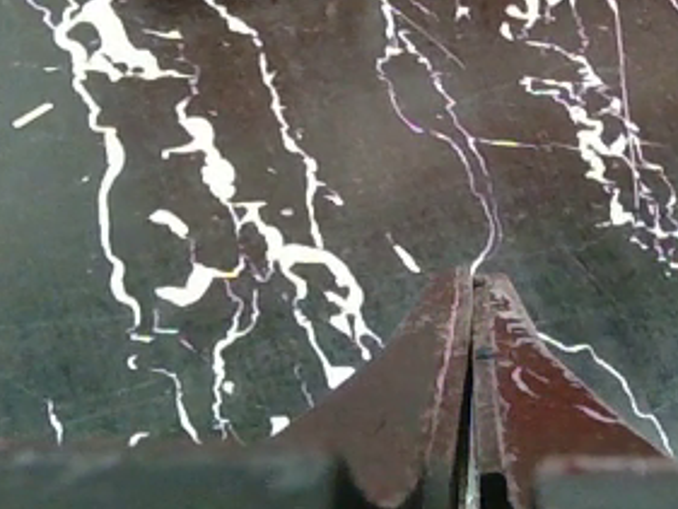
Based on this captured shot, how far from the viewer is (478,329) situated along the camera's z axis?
117 millimetres

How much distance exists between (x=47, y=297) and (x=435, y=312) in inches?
6.99

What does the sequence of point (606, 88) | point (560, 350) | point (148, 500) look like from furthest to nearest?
point (606, 88), point (560, 350), point (148, 500)

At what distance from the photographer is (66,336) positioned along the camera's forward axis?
10.78 inches

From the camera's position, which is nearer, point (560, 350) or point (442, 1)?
point (560, 350)

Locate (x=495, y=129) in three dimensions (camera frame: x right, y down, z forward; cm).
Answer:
(5.0, -4.0, 29.2)

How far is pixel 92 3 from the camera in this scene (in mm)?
306

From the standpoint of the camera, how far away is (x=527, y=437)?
0.275 feet

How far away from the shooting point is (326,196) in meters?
0.285

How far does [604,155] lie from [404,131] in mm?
64

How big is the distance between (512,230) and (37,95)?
0.489ft

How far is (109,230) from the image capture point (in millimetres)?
283

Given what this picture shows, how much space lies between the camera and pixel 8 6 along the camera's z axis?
12.05 inches

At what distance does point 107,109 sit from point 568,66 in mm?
145

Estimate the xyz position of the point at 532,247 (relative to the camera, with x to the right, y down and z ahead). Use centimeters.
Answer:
(5.8, -0.2, 28.0)

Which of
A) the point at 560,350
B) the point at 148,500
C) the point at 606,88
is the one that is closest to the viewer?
the point at 148,500

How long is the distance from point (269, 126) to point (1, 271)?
85mm

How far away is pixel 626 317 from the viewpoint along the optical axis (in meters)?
0.273

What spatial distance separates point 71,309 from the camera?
276 millimetres

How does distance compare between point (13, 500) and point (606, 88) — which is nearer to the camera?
point (13, 500)

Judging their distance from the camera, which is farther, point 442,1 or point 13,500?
point 442,1

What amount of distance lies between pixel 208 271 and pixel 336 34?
8.7cm

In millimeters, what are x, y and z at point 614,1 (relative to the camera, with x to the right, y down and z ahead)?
(94, -86, 306)
